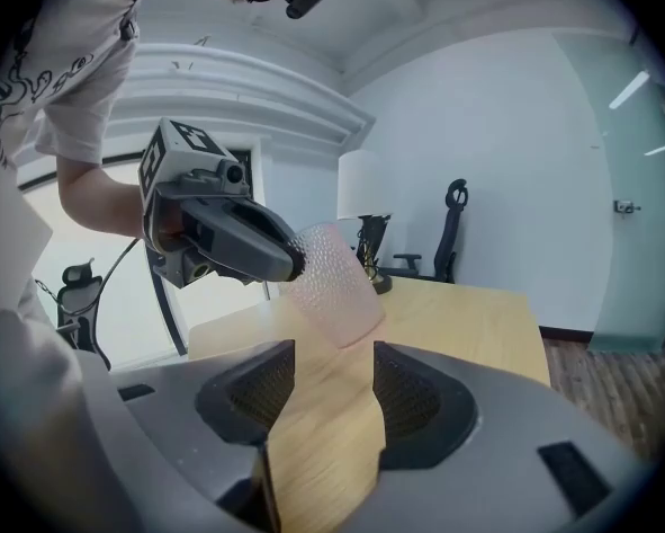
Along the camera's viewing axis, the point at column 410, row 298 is 0.400 meters out.
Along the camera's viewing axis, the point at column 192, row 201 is 0.102 meters out.
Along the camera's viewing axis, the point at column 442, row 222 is 1.212 meters out.
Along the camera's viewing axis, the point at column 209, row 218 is 0.097 meters out.
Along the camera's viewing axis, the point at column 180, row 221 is 0.103 meters out.
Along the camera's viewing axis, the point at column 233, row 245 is 0.099 meters out.
